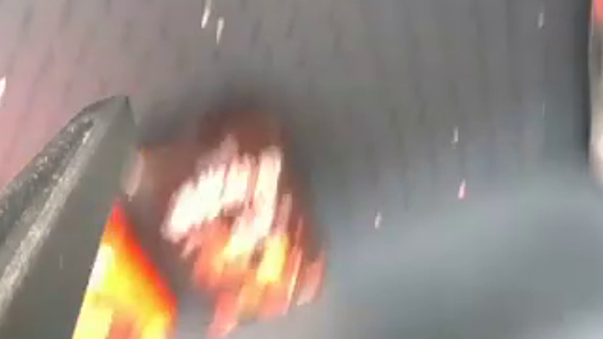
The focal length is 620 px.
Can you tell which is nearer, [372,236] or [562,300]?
[562,300]

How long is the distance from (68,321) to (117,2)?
30.6 centimetres

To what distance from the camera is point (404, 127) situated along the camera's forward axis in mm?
466

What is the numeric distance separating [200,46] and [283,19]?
0.056m

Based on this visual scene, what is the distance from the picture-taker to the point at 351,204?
0.494 meters

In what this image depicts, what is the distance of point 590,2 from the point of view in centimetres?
44.1

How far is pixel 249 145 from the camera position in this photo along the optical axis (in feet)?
1.253

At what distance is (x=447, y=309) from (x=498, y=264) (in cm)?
5.3

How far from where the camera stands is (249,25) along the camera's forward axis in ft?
1.293

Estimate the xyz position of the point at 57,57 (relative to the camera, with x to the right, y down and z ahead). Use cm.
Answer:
(-14.6, -6.8, 37.4)

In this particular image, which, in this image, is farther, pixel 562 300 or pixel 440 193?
pixel 440 193

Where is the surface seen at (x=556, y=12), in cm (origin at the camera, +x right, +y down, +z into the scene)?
(18.7, -11.5, 44.0)

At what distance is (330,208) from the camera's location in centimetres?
49.1

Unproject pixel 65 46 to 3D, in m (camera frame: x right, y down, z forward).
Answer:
(-0.140, -0.074, 0.371)

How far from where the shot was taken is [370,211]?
50.3 cm

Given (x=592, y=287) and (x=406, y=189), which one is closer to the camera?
(x=592, y=287)

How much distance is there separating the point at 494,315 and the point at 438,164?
0.439 ft

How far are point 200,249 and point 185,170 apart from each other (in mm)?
65

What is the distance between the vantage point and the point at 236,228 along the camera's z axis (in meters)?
0.415

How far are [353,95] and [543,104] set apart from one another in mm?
161

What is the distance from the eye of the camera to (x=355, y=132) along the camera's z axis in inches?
18.07
